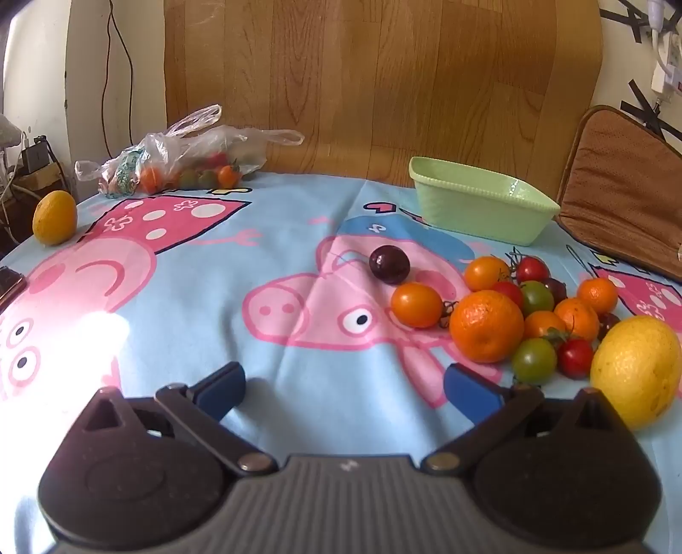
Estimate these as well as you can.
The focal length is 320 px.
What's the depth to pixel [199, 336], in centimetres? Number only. 16.8
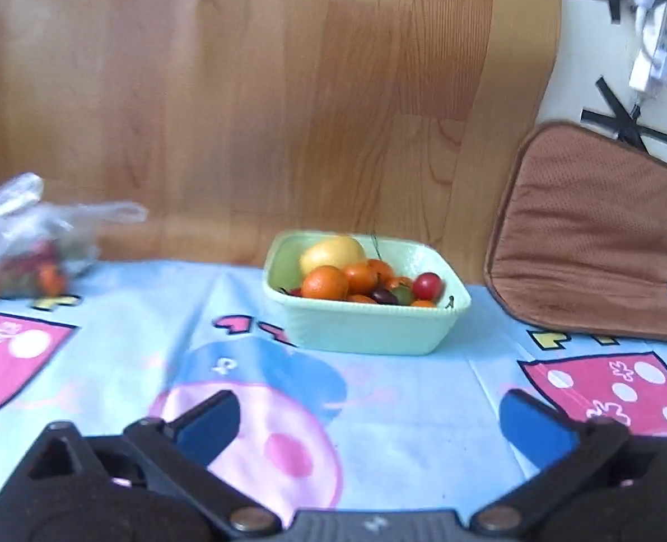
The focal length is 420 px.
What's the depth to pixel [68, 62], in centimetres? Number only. 40.7
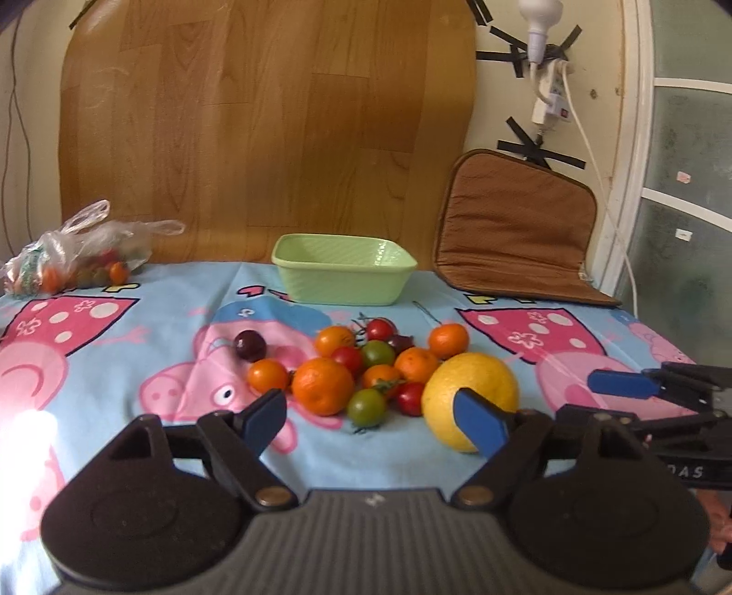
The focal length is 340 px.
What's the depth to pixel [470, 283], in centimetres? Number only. 51.6
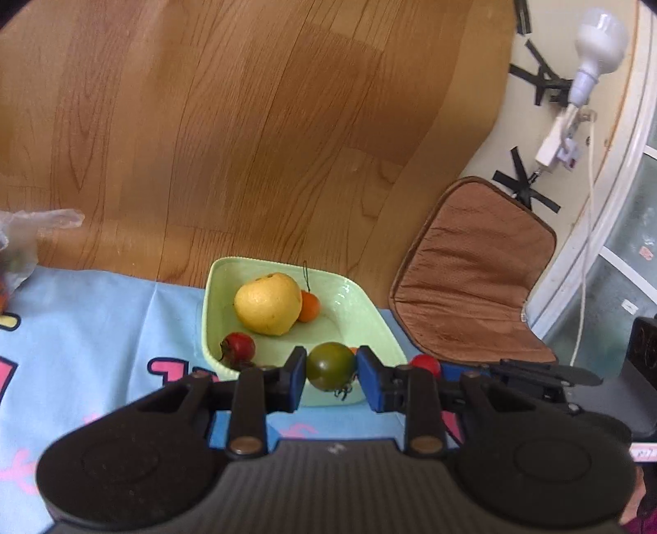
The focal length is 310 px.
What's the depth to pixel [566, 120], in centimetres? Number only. 33.4
